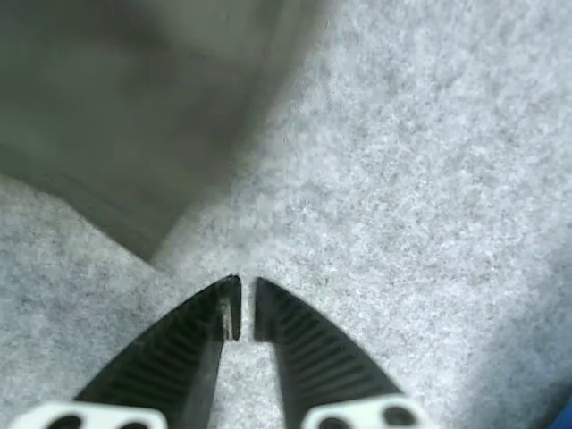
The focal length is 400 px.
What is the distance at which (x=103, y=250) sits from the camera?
154 millimetres

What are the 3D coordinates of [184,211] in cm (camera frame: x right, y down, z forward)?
(-4.1, -0.1, 15.2)

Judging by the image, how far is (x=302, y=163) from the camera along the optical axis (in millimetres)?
149

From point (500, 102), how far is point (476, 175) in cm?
2.7

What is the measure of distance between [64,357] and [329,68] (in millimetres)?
154

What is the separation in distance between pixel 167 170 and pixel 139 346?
0.074 m

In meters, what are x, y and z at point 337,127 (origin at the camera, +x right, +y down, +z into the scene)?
(0.016, -0.032, 0.147)

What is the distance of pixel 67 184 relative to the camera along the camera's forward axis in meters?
0.148

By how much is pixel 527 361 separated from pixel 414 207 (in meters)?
0.088

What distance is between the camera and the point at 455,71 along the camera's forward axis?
14.4 centimetres

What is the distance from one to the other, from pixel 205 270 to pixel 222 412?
0.065m

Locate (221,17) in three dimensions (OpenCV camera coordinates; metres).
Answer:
(-0.024, -0.066, 0.135)

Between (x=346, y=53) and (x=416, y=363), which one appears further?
(x=416, y=363)

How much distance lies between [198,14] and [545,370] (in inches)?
7.87

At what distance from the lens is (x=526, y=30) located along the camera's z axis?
141 millimetres

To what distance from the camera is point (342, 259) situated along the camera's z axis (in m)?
0.159

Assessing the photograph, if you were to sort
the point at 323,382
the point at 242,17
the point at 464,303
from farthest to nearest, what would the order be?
the point at 464,303
the point at 242,17
the point at 323,382

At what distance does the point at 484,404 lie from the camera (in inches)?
7.06

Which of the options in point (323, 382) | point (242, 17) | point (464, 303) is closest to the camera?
point (323, 382)

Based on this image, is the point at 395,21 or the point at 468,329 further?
the point at 468,329

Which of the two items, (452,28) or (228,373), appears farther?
(228,373)

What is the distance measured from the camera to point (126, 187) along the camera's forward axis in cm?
14.9

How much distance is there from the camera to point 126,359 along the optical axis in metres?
0.087
